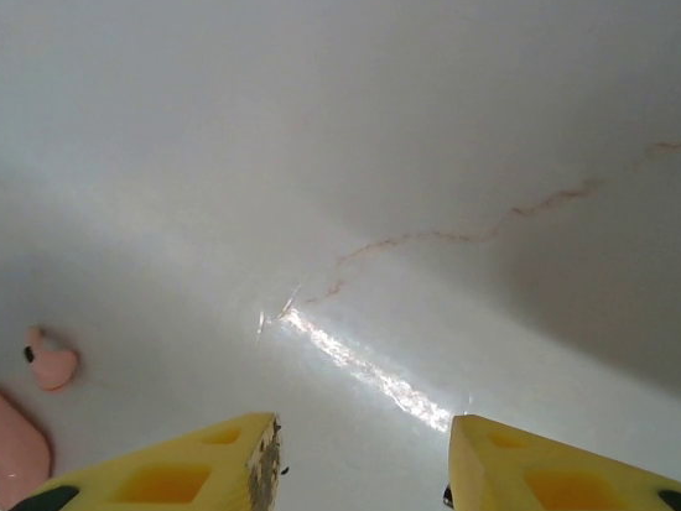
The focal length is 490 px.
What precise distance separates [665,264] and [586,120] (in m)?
0.033

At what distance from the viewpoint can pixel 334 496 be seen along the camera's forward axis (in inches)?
5.92

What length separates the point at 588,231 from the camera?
10.0 cm

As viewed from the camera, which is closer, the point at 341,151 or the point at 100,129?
the point at 341,151

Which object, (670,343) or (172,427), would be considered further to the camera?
(172,427)

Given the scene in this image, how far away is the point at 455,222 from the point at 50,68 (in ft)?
0.500

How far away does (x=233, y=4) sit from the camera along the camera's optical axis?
0.131 metres

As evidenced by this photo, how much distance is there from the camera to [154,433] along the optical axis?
18.9 centimetres

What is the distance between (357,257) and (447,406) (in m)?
0.045

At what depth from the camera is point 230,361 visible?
0.160m

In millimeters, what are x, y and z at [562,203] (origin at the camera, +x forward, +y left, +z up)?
(101, -47, 11)

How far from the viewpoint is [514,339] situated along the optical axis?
0.112 meters

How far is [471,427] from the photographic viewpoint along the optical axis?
0.081 metres

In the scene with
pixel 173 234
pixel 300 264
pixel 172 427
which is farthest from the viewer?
pixel 172 427

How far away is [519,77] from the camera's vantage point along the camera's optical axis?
3.96 inches

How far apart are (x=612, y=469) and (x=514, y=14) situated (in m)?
0.086

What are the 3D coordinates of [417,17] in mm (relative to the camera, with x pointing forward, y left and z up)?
(108, -17, 53)

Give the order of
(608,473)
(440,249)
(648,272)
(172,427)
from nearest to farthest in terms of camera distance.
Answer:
(608,473) < (648,272) < (440,249) < (172,427)

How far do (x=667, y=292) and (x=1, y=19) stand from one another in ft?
0.744

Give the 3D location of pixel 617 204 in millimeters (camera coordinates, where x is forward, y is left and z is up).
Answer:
(96, -56, 10)

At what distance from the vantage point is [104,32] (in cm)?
15.7

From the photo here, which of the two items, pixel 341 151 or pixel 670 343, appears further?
pixel 341 151

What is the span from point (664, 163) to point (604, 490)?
6.3 cm
